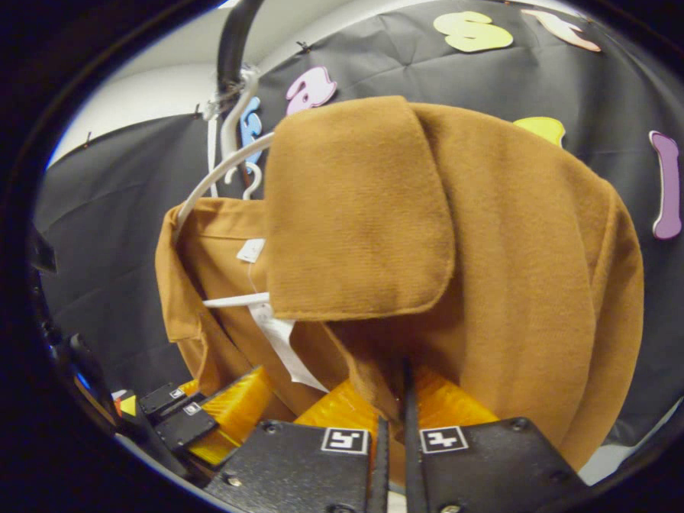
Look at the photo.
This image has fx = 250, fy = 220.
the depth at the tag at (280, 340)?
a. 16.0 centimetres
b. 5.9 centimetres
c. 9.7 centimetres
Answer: a
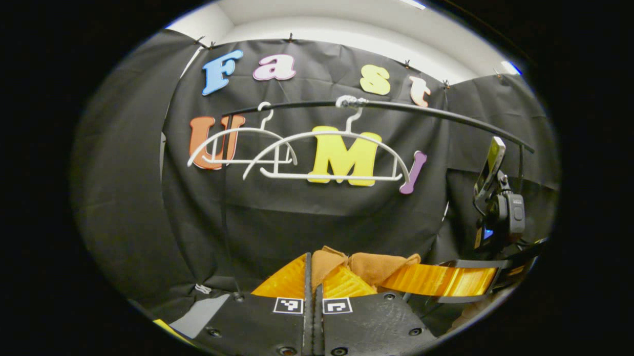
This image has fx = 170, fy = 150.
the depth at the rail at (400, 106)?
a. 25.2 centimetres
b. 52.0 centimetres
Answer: a
